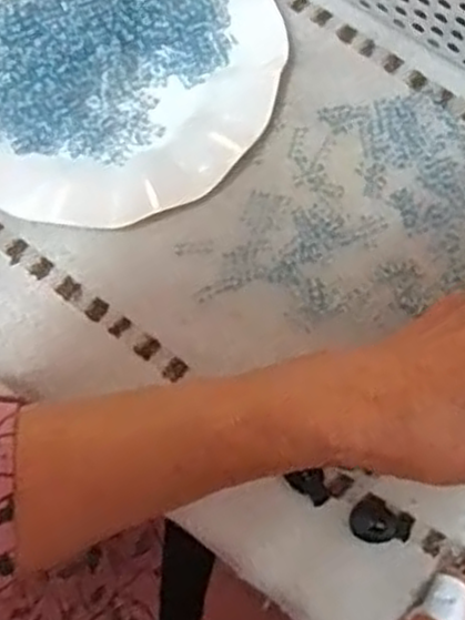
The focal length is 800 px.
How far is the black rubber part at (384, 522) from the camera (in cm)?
37.7
